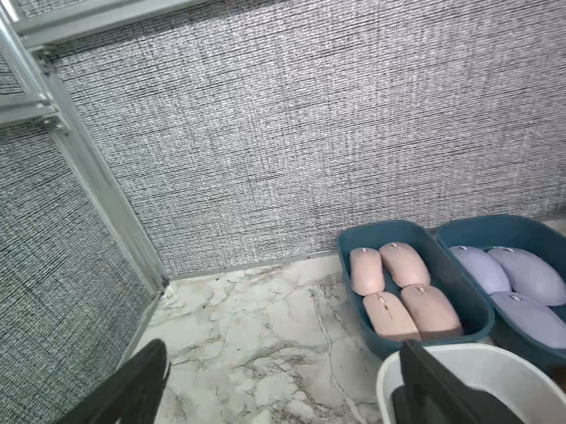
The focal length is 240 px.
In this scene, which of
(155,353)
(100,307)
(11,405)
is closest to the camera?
(155,353)

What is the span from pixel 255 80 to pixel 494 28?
382 millimetres

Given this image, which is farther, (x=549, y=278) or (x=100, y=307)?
(x=100, y=307)

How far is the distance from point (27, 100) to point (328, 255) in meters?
0.565

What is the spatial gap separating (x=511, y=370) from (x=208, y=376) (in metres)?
0.373

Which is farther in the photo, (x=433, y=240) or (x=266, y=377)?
(x=433, y=240)

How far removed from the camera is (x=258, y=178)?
1.627 feet

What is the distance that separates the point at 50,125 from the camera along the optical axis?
15.44 inches

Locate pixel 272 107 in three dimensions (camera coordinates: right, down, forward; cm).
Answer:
(-1.9, -17.7, 43.3)

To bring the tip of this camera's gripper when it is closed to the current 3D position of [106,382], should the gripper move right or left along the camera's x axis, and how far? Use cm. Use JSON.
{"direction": "left", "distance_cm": 5.2}

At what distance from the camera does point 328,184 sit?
50.3cm

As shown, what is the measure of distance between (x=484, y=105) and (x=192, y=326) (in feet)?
2.112

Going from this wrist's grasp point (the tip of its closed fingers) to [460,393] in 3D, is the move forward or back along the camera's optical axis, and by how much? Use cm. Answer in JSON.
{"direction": "back", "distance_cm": 3.0}

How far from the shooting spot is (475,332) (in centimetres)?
30.8

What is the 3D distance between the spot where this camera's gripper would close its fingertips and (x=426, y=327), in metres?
0.313

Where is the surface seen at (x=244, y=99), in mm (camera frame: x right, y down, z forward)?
(-69, -188, 426)

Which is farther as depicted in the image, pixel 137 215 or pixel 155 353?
pixel 137 215

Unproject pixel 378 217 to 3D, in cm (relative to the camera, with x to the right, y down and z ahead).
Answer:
(21.2, 1.2, 53.4)

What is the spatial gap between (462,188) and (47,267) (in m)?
0.774

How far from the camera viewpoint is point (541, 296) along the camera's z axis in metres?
0.322

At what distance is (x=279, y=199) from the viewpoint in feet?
1.696

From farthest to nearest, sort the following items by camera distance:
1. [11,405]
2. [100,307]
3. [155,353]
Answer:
[100,307], [11,405], [155,353]

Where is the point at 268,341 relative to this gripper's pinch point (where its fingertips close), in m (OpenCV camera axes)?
(-0.021, 0.142, 0.281)

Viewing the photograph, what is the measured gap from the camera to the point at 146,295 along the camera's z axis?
566 millimetres

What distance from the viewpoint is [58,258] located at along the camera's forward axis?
0.389 meters

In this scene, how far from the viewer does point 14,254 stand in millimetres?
331

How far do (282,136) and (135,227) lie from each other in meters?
0.383
